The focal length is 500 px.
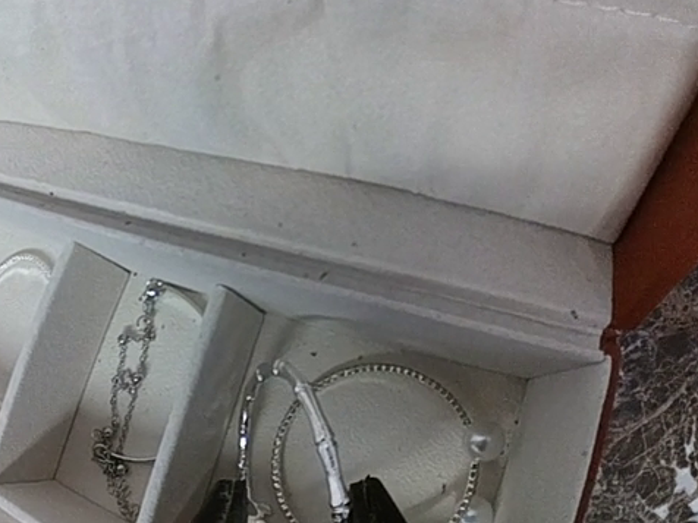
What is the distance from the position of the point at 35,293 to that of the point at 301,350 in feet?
0.335

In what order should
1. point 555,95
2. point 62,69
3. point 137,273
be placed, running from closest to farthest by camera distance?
1. point 555,95
2. point 62,69
3. point 137,273

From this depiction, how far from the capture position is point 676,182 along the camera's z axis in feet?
0.227

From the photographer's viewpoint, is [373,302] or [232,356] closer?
[373,302]

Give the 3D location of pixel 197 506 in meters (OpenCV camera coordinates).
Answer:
(-0.042, 0.071, 0.128)

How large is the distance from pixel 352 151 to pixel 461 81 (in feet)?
0.088

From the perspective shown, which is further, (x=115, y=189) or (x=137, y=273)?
(x=137, y=273)

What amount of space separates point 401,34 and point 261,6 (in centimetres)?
2.2

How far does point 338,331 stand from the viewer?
143mm

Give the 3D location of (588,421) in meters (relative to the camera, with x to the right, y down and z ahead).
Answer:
(0.045, 0.029, 0.083)

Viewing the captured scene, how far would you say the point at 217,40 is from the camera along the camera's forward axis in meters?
0.077

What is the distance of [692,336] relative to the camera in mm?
140

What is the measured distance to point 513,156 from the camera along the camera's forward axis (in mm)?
82

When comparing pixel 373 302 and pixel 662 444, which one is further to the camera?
pixel 662 444

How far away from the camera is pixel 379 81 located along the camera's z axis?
0.253 feet

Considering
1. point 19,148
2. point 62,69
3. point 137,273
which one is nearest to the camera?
point 62,69

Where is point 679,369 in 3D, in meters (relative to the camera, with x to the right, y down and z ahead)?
(0.108, 0.035, 0.138)

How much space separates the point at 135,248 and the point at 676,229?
11.0cm

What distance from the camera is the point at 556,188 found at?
0.279 ft

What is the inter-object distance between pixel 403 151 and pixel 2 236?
0.545 ft

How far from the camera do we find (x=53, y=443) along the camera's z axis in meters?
0.134

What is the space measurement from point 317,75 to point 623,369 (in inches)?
5.03

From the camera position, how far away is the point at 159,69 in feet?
0.277
